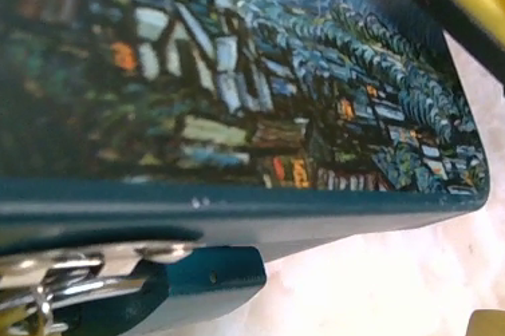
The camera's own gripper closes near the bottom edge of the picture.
The teal-blue padlock at <154, 289> right of the gripper? Write 1 for yes and 0 for no. 0
What distance is the teal-blue padlock at <154, 289> from the camera at, in centimetres? Tell me briefly. The teal-blue padlock at <154, 289> sits 7.0 cm from the camera.
